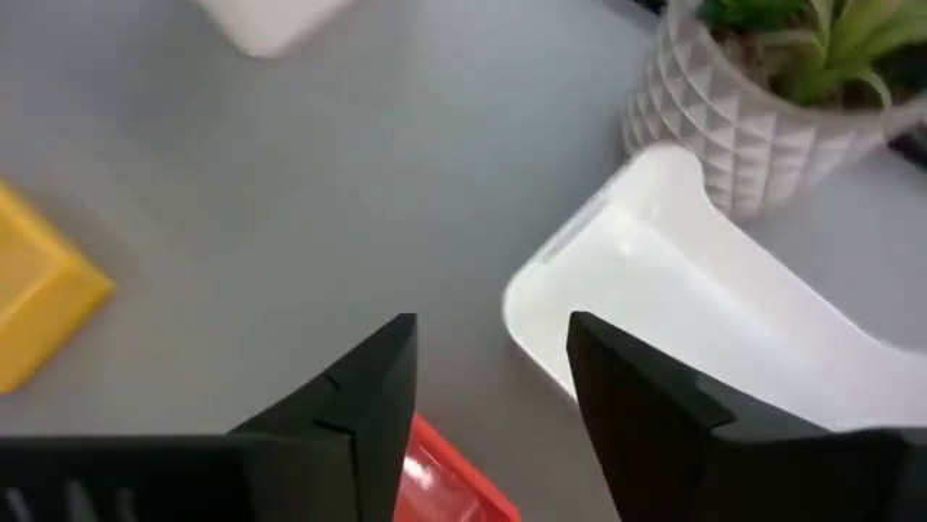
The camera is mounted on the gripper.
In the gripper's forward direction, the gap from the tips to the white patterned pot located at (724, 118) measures 158 millimeters.
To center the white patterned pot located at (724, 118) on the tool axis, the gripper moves 127 millimeters to the right and 39 millimeters up.
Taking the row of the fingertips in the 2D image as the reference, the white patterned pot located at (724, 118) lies above it.
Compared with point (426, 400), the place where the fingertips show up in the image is higher.
